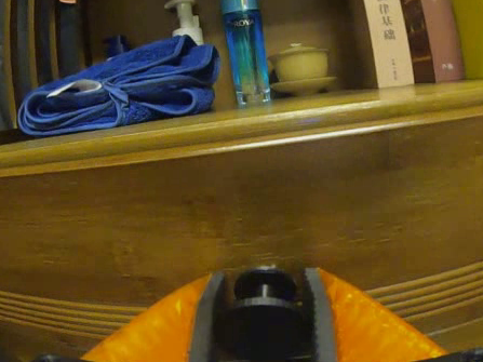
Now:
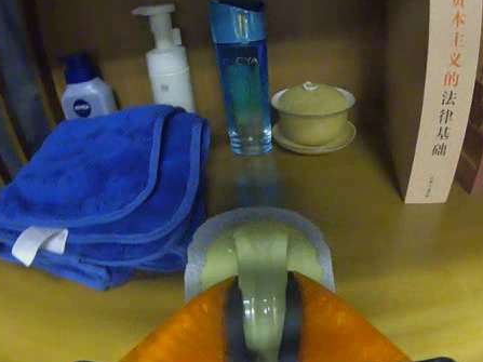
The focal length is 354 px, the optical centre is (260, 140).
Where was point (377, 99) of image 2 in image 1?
[356, 66]
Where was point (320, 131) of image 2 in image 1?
[303, 65]
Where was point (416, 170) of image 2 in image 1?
[378, 57]
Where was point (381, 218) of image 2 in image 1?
[359, 93]
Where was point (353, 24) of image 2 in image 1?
[325, 9]
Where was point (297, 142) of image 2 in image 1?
[288, 80]
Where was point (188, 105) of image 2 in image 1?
hidden
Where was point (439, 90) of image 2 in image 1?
out of view
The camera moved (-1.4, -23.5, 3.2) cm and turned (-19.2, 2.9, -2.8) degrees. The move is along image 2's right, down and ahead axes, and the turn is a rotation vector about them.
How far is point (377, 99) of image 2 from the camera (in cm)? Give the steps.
Match in image 1: (356, 66)
Lens distortion: too large to triangulate
Estimated depth ≈ 43.3 cm
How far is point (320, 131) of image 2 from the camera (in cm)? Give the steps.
Match in image 1: (303, 65)
Lens distortion: too large to triangulate
Estimated depth ≈ 35.6 cm
